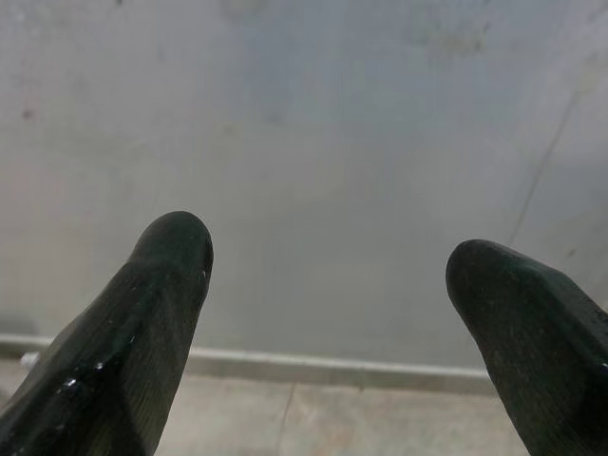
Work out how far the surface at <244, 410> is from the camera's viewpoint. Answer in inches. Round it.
35 in.
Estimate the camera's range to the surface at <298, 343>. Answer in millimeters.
896 mm.
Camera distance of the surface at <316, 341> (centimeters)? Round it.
89 cm.
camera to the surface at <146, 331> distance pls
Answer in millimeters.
63 mm.
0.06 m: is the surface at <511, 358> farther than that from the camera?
Yes.
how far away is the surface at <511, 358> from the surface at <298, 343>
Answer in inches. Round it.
34 in.
